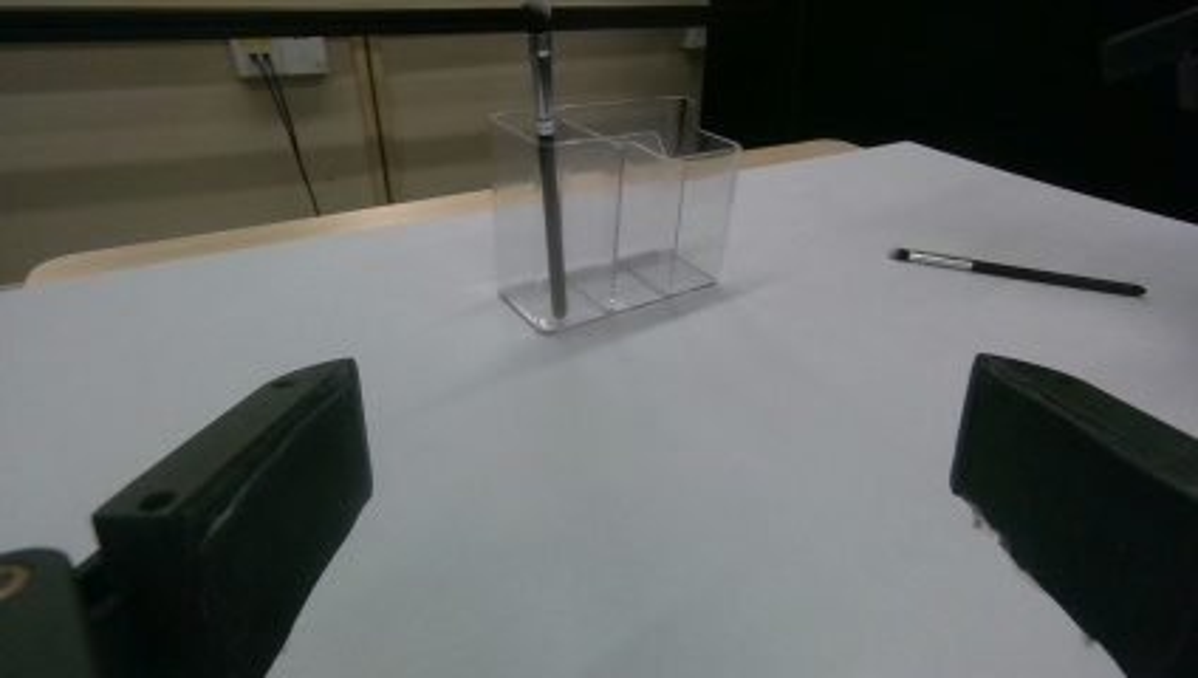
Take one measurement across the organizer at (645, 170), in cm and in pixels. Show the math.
True size ~ 13.1 cm
Opposite edges: (496, 224), (730, 204)
Size in pixels = sqrt((730 - 496)**2 + (224 - 204)**2) = 235 px
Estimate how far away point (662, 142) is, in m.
0.36
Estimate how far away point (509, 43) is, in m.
1.50
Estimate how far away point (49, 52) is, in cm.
104.1
